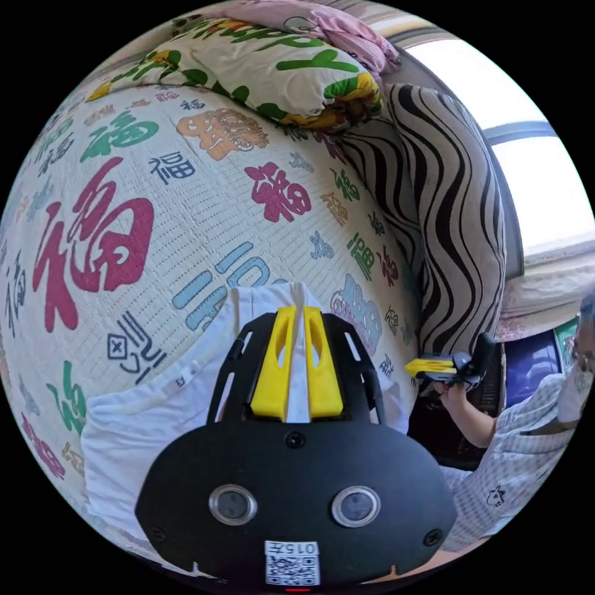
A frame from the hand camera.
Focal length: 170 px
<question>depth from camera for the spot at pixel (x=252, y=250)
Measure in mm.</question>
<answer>Measured from the camera, the spot at pixel (x=252, y=250) is 210 mm away.</answer>
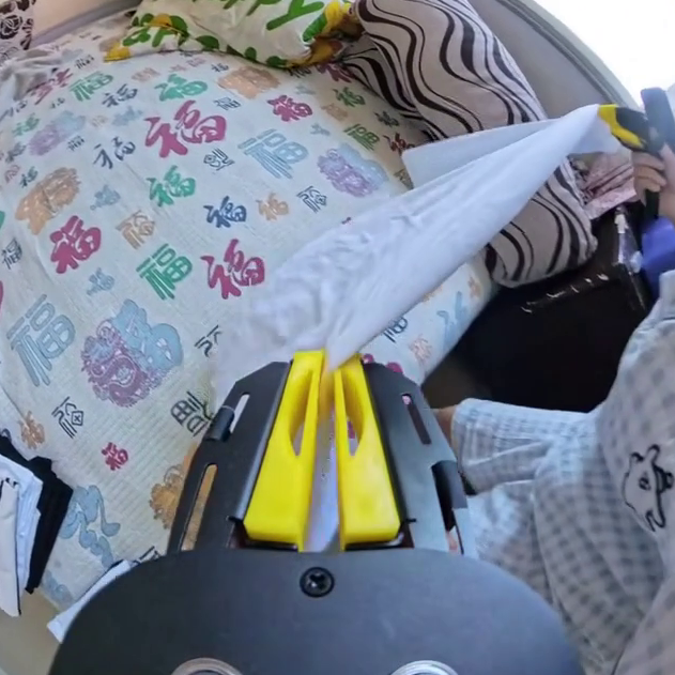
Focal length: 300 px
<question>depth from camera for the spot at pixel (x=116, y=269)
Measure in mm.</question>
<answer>Measured from the camera, the spot at pixel (x=116, y=269) is 450 mm away.</answer>
